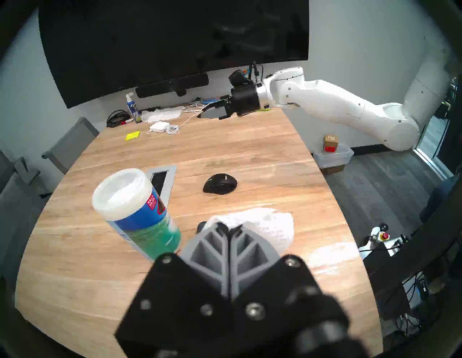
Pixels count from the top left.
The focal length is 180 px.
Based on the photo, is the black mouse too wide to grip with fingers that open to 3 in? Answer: no
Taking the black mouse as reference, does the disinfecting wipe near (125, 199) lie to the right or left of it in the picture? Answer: left
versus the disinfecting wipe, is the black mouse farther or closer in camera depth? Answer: farther
